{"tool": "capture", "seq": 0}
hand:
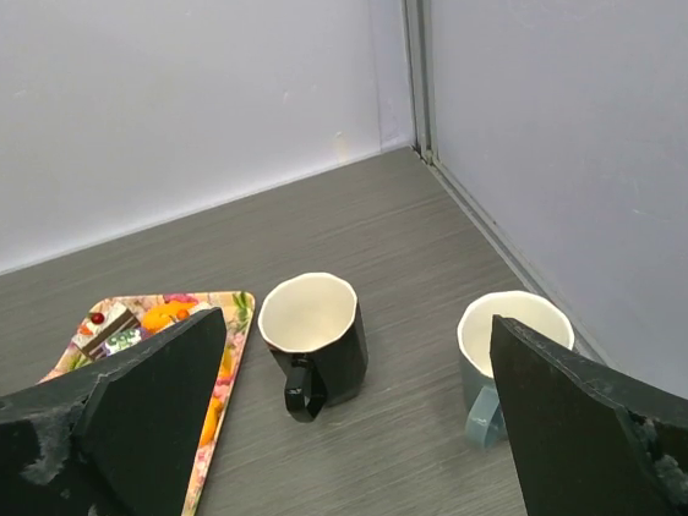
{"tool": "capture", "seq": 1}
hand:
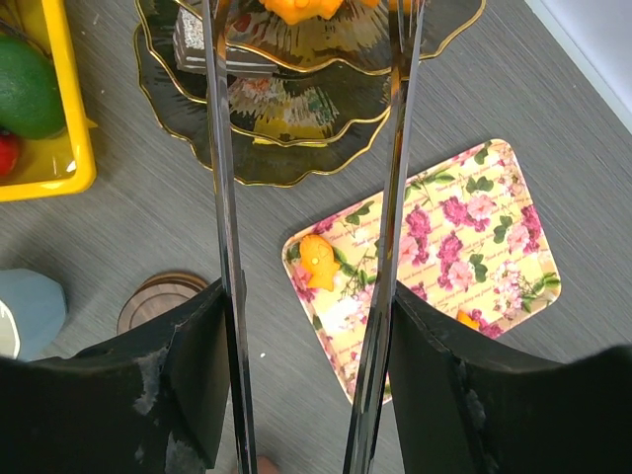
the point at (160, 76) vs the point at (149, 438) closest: The point at (149, 438).
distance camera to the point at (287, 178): 36.8 cm.
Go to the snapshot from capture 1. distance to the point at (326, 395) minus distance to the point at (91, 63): 6.8 cm.
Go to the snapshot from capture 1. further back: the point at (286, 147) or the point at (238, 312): The point at (286, 147).
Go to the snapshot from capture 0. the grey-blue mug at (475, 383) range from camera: 34.1 cm.
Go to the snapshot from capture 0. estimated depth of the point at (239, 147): 71.6 cm.
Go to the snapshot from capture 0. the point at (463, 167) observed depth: 67.0 cm.
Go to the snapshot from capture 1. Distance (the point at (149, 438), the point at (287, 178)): 31.3 cm.
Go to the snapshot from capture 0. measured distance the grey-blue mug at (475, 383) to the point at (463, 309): 17.0 cm.
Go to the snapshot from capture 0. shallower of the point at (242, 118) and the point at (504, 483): The point at (504, 483).
